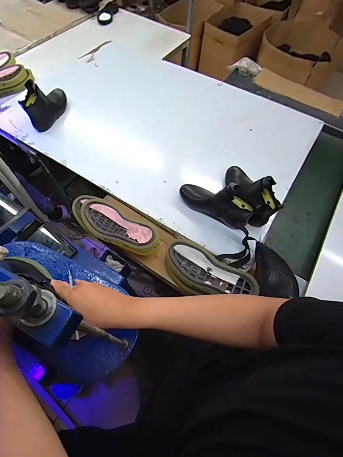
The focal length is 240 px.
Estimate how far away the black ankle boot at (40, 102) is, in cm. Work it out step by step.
Edge pixels: (56, 88), (39, 132)
True size ≈ 18.8 cm
Apparent size = √((56 − 39)² + (132 − 88)²) = 47 px
Depth = focal length × true size / apparent size = 240 × 18.8 / 47 = 96.0 cm
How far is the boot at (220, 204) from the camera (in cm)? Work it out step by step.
Edge pixels: (185, 184), (251, 216)
True size ≈ 22.6 cm
Apparent size = √((251 − 185)² + (216 − 184)²) = 73 px
Depth = focal length × true size / apparent size = 240 × 22.6 / 73 = 74.3 cm
